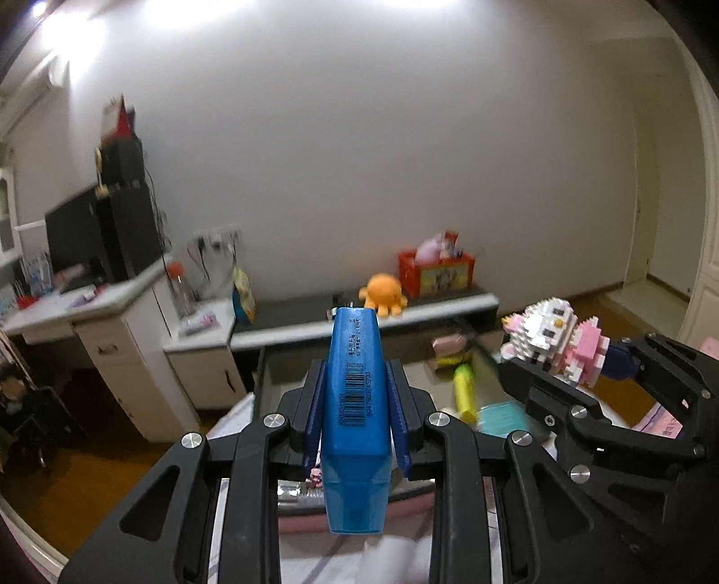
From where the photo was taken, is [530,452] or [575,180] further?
[575,180]

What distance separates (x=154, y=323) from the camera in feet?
2.899

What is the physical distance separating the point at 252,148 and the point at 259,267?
21.85 inches

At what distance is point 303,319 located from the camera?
1134 millimetres

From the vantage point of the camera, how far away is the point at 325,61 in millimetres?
908

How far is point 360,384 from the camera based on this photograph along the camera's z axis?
102mm

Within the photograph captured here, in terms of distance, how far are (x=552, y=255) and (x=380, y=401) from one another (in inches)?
80.62

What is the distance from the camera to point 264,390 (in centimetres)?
30.6

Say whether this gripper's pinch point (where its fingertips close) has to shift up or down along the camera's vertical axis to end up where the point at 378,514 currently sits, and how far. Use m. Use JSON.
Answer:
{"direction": "down", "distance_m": 0.048}

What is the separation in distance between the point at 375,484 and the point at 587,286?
8.691 ft

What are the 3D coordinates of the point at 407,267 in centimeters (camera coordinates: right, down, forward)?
(24.9, -12.8, 125.1)

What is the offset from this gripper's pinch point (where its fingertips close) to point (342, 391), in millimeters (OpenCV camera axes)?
(-4, 1, -31)

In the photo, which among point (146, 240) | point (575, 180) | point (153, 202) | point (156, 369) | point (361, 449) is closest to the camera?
point (361, 449)

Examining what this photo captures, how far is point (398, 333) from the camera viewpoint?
1.238ft

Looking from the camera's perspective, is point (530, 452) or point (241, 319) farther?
point (241, 319)

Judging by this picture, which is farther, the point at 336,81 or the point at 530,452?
the point at 336,81

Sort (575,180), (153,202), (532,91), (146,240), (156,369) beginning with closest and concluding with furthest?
(156,369)
(146,240)
(153,202)
(532,91)
(575,180)

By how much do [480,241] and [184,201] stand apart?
60.59 inches

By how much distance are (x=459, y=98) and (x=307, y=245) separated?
1095mm

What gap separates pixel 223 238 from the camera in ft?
3.767

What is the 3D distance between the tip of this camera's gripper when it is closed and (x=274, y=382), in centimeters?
26.1

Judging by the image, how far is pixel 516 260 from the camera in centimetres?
151.2

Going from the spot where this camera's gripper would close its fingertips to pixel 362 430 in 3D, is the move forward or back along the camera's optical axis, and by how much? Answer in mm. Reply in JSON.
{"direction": "back", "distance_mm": 44}

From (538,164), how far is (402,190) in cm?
96.8

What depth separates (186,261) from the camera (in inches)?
45.22

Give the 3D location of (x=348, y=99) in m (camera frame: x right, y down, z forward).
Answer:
(-0.020, -0.877, 1.008)

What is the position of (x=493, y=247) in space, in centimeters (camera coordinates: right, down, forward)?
(81.2, -28.0, 144.5)
